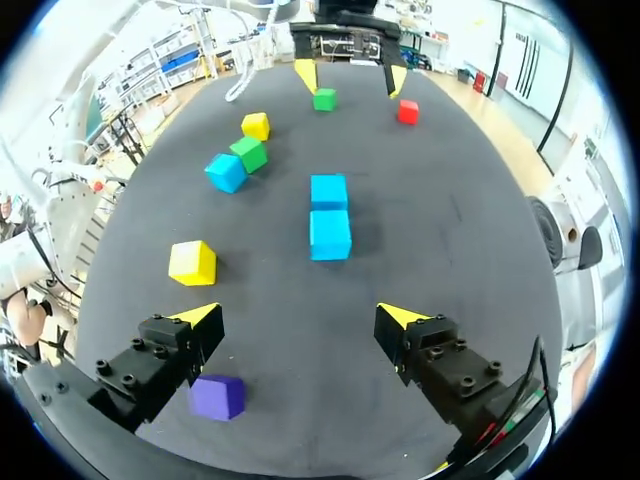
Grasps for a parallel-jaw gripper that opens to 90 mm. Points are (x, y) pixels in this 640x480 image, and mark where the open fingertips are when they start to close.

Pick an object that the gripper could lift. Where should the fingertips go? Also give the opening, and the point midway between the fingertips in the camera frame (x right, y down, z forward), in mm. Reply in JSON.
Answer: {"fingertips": [[196, 233], [201, 308]], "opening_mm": 76, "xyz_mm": [-98, 33, 172]}

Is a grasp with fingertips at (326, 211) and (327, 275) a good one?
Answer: Yes

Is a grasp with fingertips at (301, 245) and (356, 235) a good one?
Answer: Yes

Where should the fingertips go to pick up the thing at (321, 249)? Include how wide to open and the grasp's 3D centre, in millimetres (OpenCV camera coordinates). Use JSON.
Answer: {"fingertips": [[298, 241], [360, 239]], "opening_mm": 52, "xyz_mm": [20, 7, 177]}

